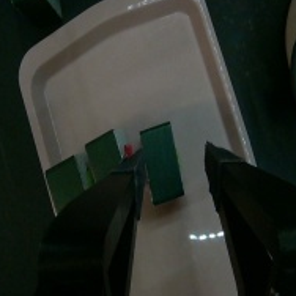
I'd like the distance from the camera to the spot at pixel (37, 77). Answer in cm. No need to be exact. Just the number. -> 19
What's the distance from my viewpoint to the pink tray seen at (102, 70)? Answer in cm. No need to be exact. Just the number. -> 20
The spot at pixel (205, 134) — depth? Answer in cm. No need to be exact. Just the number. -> 19
